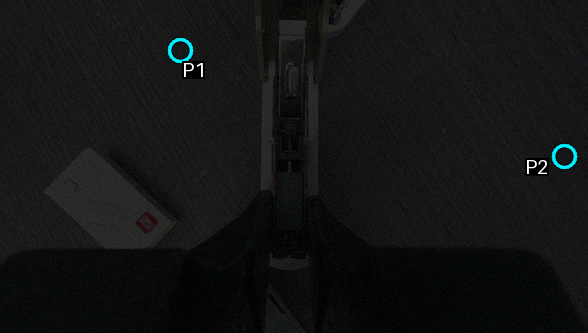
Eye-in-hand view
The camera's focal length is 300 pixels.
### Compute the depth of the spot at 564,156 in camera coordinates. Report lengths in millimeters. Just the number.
175

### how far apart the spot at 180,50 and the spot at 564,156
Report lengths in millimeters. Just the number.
231

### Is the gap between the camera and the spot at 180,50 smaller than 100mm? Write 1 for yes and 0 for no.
0

